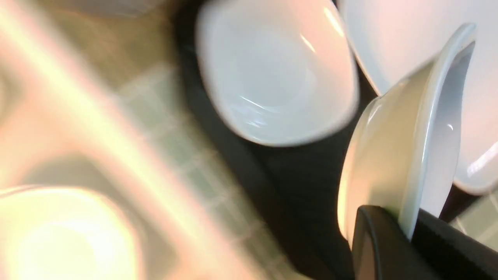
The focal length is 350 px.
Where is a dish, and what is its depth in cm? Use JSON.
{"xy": [277, 67], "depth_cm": 31.8}
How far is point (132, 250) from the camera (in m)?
0.291
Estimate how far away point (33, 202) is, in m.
0.255
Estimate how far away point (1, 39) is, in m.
0.275
